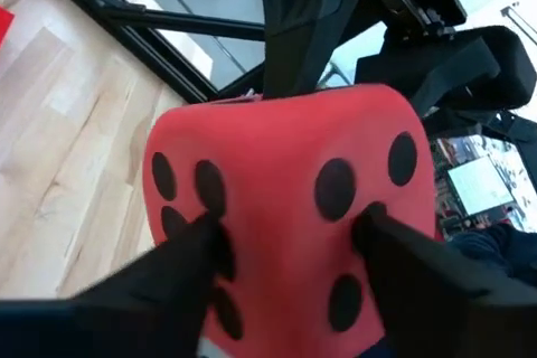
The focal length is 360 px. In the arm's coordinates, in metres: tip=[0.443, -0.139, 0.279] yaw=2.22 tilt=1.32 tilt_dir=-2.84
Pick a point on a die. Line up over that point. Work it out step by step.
Die: at (278, 163)
Spot straight below the gripper: (290, 223)
Error right in the image ≈ -0.027 m
Error up in the image ≈ -0.004 m
Image right, in the arm's axes = (cos(yaw), sin(yaw)) = (cos(2.22), sin(2.22)) = (-0.605, 0.797)
Image up, in the arm's axes = (-sin(yaw), cos(yaw)) = (-0.797, -0.605)
Move = error right × image right + error up × image up = -0.027 × (-0.605, 0.797) + (-0.004) × (-0.797, -0.605) = (0.020, -0.019) m
Goal = tip + move = (0.443, -0.139) + (0.020, -0.019) = (0.463, -0.158) m
Distance to move = √(0.020² + (-0.019)²) = 0.028 m
Lined up before moving (within 0.02 m)? 0.028 ≥ 0.02, so no
